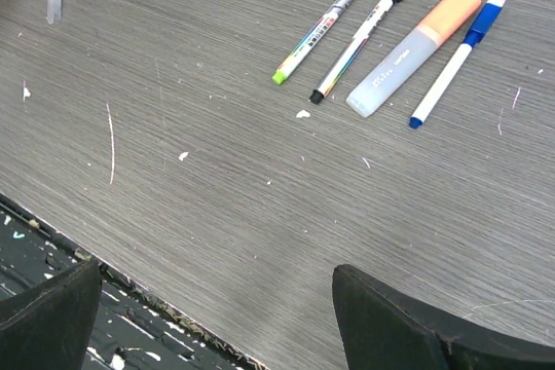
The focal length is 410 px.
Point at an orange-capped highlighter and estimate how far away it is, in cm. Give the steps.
Pixel: (463, 0)
Opposite edges: (403, 39), (425, 61)
Apparent size = √((425 − 403)² + (61 − 39)²) = 31 px
Physical size ≈ 2.3 cm
Distance = focal length × physical size / apparent size = 410 × 2.3 / 31 = 30.4 cm
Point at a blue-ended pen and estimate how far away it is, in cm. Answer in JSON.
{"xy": [491, 8], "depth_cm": 29.1}
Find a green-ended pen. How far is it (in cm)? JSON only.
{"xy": [319, 31], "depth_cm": 32.8}
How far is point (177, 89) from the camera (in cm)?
36.2
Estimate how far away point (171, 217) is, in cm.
34.5
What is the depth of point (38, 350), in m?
0.10
